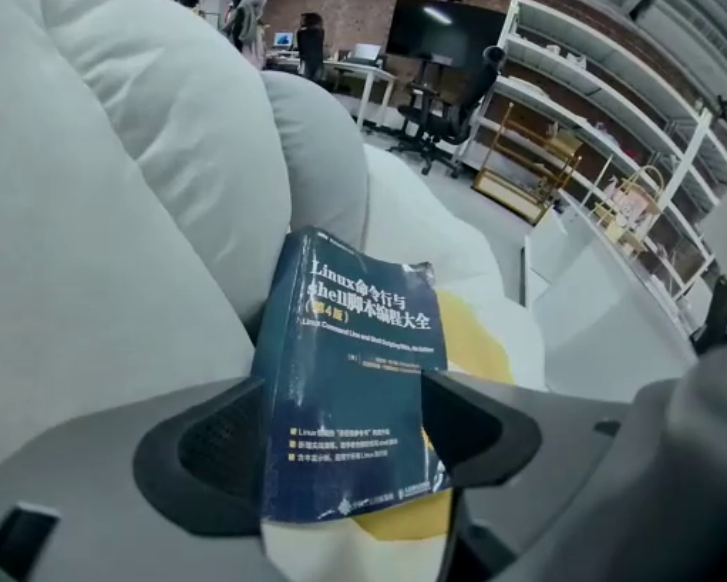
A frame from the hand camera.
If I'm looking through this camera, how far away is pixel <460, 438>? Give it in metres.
0.089 metres
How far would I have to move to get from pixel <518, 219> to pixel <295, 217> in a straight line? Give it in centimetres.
191.2 centimetres
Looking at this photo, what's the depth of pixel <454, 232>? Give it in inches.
15.5 inches
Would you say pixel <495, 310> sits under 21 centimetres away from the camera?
No
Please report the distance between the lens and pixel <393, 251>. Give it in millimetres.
376 millimetres
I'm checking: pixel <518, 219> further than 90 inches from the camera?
No
